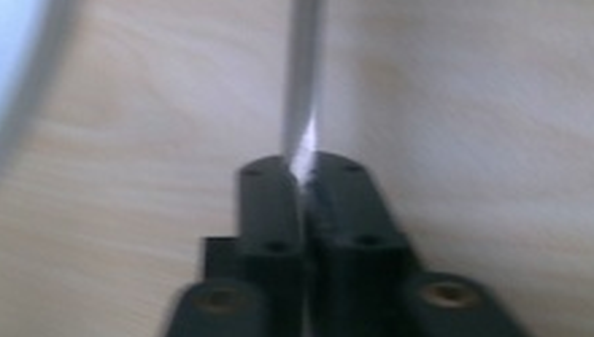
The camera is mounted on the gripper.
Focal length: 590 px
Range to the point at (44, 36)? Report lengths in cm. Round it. About 17 cm.
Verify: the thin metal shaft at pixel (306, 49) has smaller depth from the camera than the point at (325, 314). No.
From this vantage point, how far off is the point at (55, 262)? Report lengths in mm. About 165 mm.
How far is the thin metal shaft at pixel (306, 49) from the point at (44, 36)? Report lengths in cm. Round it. About 8 cm.
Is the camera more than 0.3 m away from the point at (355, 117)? No.
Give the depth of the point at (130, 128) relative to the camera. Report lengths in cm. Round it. About 16 cm.
